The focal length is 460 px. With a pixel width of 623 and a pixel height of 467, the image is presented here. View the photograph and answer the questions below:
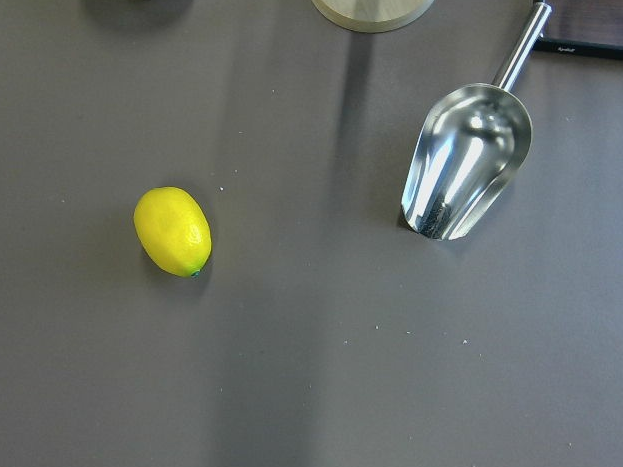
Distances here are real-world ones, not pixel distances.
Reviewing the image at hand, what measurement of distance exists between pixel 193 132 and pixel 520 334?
1.251ft

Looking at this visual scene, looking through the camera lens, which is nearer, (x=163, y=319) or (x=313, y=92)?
(x=163, y=319)

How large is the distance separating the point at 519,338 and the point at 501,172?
0.156 m

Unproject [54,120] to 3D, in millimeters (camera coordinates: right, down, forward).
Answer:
(-279, -123, 501)

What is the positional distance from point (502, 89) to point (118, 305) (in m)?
0.420

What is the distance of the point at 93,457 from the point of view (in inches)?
16.82

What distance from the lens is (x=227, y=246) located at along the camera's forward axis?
0.462 m

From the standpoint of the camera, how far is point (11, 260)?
1.546ft

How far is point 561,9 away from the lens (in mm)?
484

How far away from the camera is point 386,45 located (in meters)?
0.499

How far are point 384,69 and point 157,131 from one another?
0.251 metres

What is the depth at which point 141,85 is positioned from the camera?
504mm

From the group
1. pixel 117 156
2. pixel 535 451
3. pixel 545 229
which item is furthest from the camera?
pixel 117 156

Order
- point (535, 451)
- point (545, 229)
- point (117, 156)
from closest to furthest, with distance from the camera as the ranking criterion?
1. point (535, 451)
2. point (545, 229)
3. point (117, 156)

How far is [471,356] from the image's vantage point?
427 mm

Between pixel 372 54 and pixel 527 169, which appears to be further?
pixel 372 54

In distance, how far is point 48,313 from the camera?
458 mm

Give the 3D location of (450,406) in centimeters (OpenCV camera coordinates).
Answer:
(12.6, 15.7, 41.9)

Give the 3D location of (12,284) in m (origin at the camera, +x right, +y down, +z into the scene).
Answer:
(-0.302, 0.052, 0.466)

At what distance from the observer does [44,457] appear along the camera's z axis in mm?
430

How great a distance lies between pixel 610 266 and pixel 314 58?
36.2 cm

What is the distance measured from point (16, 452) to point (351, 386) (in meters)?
0.321

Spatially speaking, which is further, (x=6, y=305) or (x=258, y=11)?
(x=258, y=11)
